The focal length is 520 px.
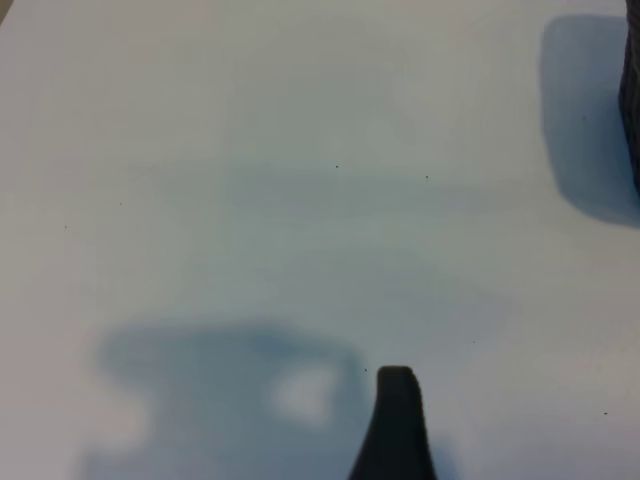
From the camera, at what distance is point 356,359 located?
0.248 metres

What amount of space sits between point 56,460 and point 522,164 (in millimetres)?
280

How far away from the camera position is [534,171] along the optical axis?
0.986 feet

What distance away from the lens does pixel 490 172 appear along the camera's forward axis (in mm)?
300

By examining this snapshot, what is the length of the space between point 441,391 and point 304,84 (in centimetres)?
20.4

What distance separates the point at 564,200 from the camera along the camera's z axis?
29.1 centimetres

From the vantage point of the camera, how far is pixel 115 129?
1.038ft

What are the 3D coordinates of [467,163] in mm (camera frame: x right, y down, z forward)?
(83, -37, 303)

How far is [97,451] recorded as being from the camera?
0.229 meters

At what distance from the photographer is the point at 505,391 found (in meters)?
0.240

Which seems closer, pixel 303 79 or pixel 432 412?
pixel 432 412

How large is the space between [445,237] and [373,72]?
0.417 ft

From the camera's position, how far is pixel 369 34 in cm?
35.6

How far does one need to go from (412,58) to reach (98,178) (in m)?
0.212

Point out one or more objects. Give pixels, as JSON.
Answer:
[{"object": "basket wall", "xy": [630, 99]}]

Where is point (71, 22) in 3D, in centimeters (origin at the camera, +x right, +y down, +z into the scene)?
(-17.7, -14.2, 36.3)
